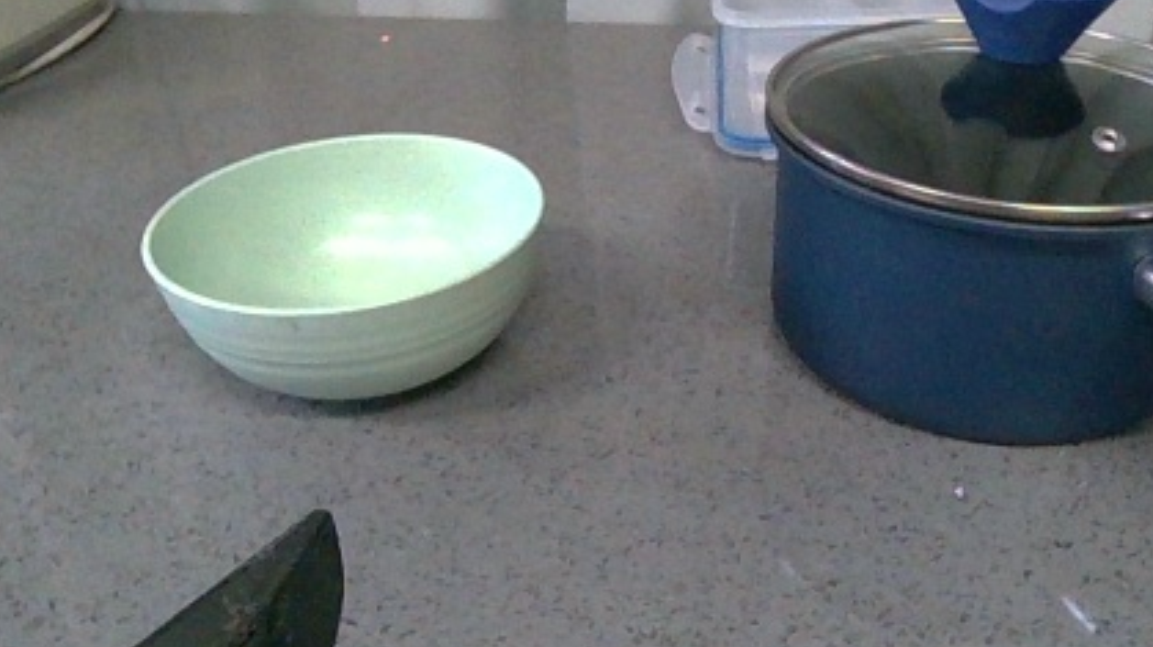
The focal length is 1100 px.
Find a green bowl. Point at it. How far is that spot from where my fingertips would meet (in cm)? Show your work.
Where the fingertips would meet: pixel (769, 543), depth ≈ 10.0 cm
Green bowl: pixel (342, 268), depth ≈ 42.6 cm
Forward = object depth - fingertip depth = 42.6 - 10.0 = 32.6 cm
Right of the fingertips ≈ -14.0 cm
Down from the fingertips ≈ -3.4 cm
Distance = sqrt(forward^2 + right^2 + down^2) = sqrt(32.6^2 + (-14.0)^2 + (-3.4)^2) = 35.6 cm
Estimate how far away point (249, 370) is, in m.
0.344
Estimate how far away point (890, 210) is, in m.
0.319
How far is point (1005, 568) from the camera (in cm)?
30.5
